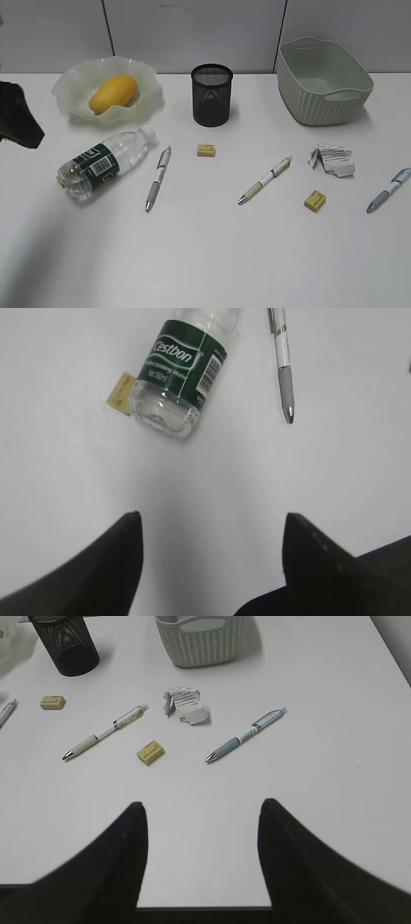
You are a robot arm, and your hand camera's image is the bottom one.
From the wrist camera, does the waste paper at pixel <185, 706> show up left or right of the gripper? left
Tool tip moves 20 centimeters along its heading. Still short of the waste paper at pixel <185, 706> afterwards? yes
